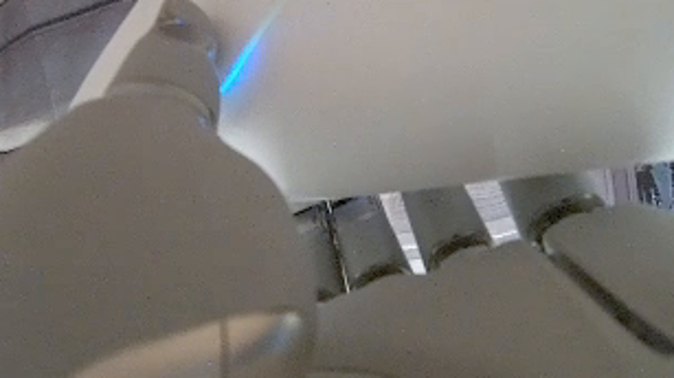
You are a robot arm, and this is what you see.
The distance from the camera to the surface at [20, 45] comes out to 23 inches.
The surface at [45, 95] has a depth from the camera of 23 inches.
From the viewpoint of this photo, the surface at [60, 67] is 23 inches away.
